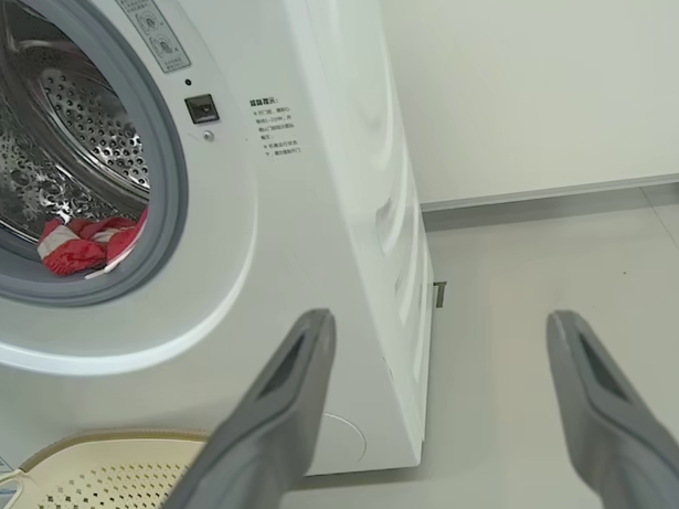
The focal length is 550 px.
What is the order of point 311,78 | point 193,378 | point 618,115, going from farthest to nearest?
point 618,115 → point 193,378 → point 311,78

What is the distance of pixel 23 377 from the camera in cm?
60.1

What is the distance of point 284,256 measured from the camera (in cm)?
48.5

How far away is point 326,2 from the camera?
1.631 feet

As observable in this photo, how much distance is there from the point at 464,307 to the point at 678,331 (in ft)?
1.078

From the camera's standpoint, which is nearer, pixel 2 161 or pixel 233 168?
pixel 233 168

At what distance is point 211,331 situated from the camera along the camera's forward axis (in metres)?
0.537

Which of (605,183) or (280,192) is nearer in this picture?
(280,192)

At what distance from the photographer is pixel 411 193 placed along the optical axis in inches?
33.20

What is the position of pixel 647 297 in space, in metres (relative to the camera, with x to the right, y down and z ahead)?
(0.475, 0.063, 0.778)

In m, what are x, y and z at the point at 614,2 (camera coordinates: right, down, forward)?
(0.436, -0.403, 0.851)

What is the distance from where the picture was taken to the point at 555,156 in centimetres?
97.5

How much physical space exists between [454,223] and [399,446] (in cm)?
67.3

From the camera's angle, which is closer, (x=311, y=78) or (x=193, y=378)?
(x=311, y=78)

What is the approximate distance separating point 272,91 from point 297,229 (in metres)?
0.110

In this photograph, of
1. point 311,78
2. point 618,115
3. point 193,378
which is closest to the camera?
point 311,78

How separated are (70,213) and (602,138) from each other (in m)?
0.838

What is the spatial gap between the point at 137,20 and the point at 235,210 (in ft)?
0.500

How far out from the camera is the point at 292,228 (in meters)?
0.469

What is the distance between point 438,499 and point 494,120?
0.670 meters

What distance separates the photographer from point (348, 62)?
53.5cm

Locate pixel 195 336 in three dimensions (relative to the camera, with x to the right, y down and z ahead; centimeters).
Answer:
(-14.0, 8.1, 55.0)

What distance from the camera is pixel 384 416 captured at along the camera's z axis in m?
0.562
